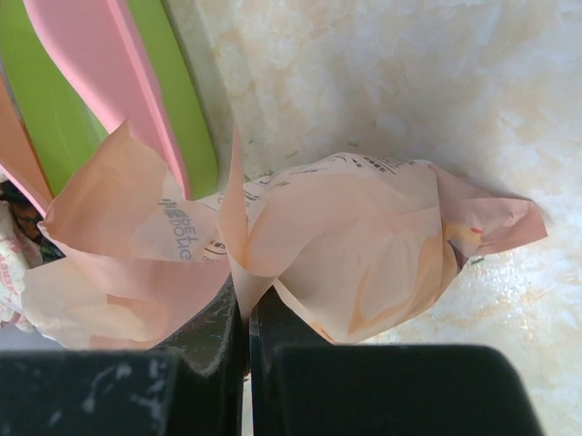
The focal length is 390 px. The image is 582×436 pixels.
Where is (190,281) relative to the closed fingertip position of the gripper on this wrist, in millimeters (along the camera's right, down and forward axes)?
(-31, 8, 30)

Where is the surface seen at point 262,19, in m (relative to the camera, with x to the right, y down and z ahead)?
(-0.026, -0.180, 0.355)

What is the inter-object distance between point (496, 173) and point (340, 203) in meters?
0.16

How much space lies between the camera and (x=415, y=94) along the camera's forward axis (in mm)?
302

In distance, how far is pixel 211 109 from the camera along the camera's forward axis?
1.372 feet

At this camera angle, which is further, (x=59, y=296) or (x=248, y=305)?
(x=59, y=296)

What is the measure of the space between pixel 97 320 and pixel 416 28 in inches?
11.01

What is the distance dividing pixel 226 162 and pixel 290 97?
4.17 inches

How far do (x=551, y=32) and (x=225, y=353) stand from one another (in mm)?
280

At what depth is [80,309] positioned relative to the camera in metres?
0.17

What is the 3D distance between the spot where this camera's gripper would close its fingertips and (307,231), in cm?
2.8

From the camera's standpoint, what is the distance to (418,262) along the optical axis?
0.687 ft

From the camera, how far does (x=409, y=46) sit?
294mm

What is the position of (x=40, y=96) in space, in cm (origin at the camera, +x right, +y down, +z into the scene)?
(-34.6, -16.8, 51.5)

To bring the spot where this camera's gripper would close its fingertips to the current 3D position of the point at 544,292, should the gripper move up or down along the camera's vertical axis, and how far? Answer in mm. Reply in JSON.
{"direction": "down", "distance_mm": 31}

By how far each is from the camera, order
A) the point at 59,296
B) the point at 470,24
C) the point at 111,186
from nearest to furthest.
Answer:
the point at 59,296
the point at 111,186
the point at 470,24

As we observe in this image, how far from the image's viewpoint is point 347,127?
0.34 m

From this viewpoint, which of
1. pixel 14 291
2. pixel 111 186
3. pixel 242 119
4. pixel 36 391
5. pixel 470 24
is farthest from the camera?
pixel 14 291

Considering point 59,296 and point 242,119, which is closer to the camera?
point 59,296

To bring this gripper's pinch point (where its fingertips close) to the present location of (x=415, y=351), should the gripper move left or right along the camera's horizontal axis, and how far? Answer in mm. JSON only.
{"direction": "right", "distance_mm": 26}

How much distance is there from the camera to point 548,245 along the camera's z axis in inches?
11.05

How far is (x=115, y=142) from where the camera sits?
203 millimetres

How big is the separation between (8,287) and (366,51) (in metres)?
0.63

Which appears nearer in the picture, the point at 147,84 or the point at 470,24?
the point at 470,24

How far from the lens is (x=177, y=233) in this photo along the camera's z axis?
19.0cm

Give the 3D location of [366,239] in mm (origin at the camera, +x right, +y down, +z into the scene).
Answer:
(34, 10, 182)
